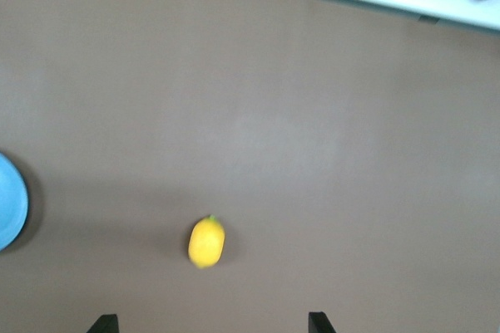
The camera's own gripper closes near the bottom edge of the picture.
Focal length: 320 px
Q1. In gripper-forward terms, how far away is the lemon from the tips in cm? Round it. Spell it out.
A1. thirty-eight centimetres

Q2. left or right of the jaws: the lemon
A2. left

